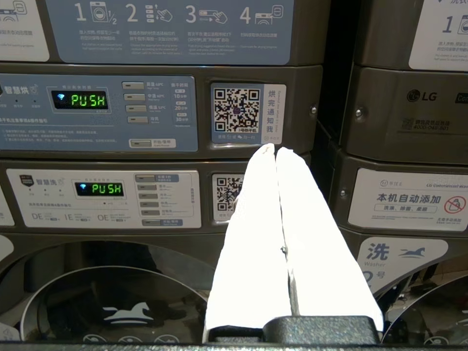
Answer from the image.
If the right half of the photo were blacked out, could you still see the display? yes
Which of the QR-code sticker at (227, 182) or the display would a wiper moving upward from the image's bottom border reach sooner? the QR-code sticker
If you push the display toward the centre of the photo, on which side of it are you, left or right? left
